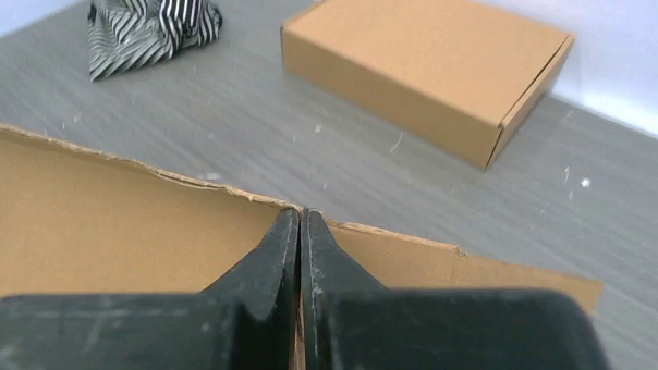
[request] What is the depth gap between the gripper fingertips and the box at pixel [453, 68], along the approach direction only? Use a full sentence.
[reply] Looking down the gripper's axis, the fingertips are behind the box at pixel [453, 68] by 0.261 meters.
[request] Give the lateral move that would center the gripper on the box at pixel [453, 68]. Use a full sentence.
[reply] The arm's lateral step to align the jaws with the box at pixel [453, 68] is 0.150 meters to the right.
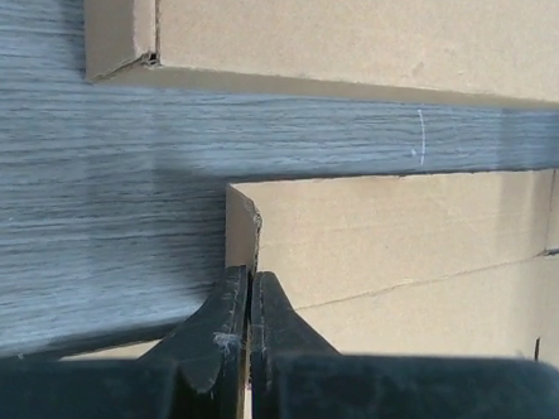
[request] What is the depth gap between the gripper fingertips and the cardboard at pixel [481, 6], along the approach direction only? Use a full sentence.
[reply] Looking down the gripper's axis, the fingertips are behind the cardboard at pixel [481, 6] by 0.094 meters.
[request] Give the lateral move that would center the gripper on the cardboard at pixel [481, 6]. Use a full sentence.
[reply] The arm's lateral step to align the jaws with the cardboard at pixel [481, 6] is 0.087 meters to the right.
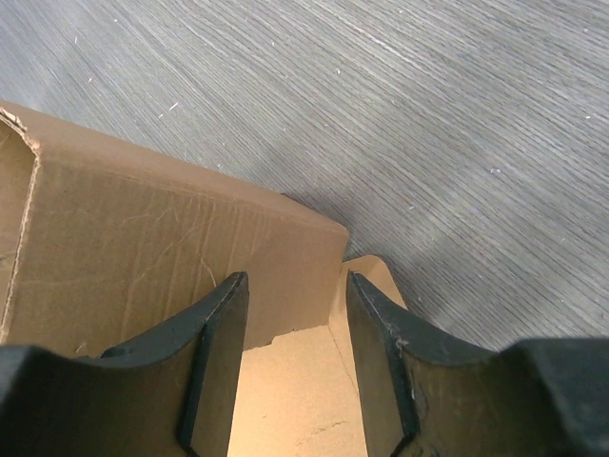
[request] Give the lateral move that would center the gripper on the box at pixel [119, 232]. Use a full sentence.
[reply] The arm's lateral step to align the jaws with the box at pixel [119, 232] is 0.046 meters to the left.
